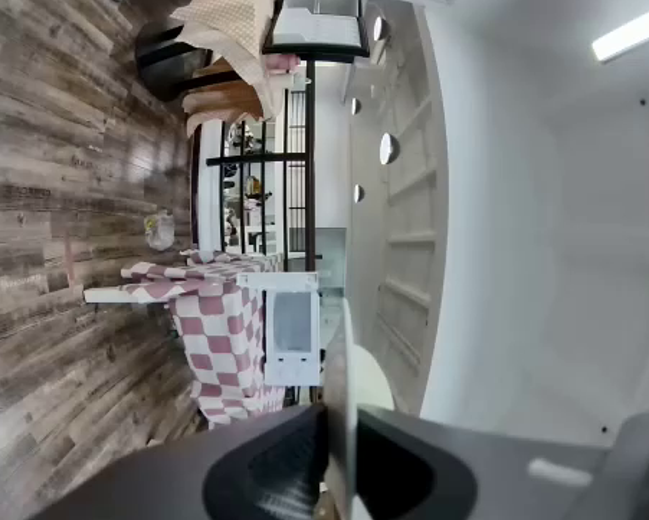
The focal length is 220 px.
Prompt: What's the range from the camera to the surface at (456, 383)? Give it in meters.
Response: The depth is 2.076 m.

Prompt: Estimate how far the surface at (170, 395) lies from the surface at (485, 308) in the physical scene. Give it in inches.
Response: Roughly 119.3 in in a straight line.

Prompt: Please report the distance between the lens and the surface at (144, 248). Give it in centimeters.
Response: Estimated at 113.1 cm.

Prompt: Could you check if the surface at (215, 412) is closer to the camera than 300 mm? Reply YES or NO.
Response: NO

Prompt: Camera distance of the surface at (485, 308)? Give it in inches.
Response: Close to 79.1 in.

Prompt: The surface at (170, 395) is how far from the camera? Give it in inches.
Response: It's roughly 45.5 in from the lens.

